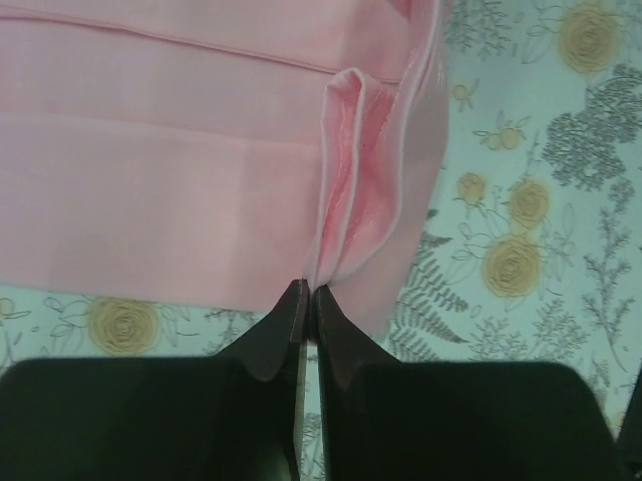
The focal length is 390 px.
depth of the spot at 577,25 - 24 centimeters
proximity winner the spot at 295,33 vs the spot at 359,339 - the spot at 359,339
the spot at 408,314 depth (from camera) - 24 centimeters
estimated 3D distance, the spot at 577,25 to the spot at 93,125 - 29 centimeters
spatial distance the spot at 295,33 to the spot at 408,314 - 18 centimeters
